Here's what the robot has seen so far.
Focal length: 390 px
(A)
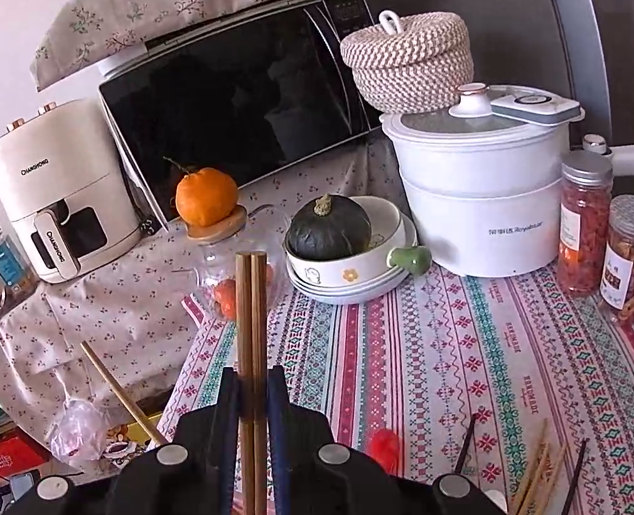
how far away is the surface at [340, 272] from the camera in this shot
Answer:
Roughly 17.0in
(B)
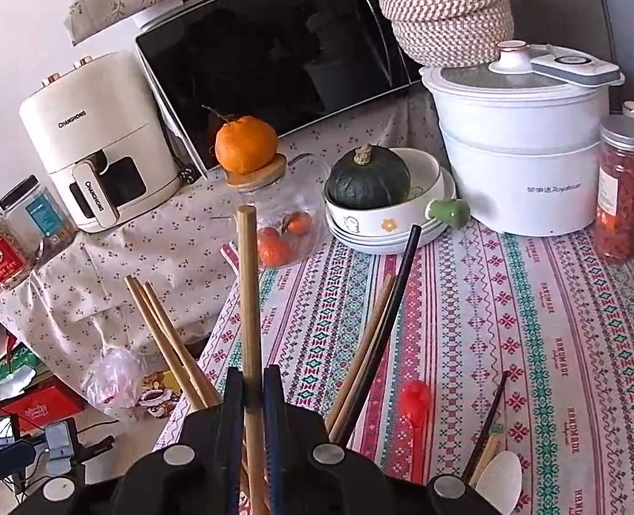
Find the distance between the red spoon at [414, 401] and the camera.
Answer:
Roughly 12.1in
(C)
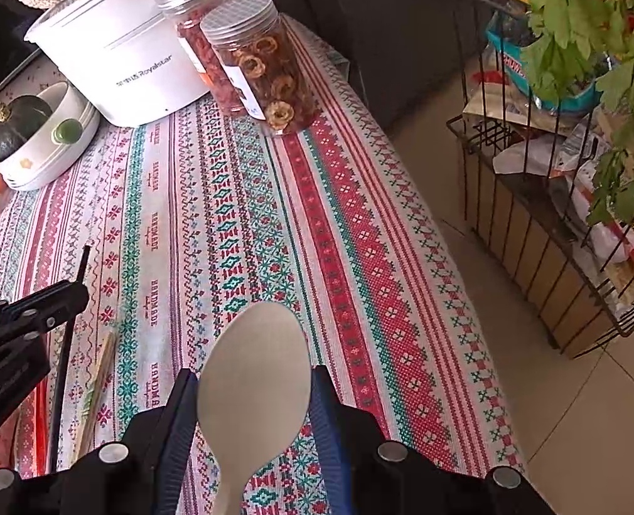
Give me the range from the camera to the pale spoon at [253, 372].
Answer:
Roughly 4.6in
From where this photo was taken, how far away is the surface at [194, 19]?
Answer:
Roughly 10.6in
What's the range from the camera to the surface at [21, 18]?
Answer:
Roughly 15.9in
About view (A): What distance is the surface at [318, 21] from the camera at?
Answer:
Roughly 20.9in
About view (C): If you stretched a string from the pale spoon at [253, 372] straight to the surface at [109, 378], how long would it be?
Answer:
Roughly 7.6in
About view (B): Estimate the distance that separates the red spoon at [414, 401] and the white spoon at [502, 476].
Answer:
Roughly 4.2in
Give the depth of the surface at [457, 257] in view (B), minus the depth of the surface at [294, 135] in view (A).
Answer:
-6.8in
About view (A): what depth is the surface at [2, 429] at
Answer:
Roughly 22.9in
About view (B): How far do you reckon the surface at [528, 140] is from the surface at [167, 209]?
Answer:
Roughly 22.0in
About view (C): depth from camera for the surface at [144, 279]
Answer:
Roughly 11.4in
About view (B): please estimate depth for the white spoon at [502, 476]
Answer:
Roughly 8.7in
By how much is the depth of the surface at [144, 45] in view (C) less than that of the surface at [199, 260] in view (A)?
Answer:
7.4in
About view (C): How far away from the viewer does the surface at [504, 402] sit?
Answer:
Roughly 7.3in
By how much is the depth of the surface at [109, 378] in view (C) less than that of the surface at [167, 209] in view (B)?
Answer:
15.2in
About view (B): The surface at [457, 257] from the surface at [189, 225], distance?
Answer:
Roughly 17.5in
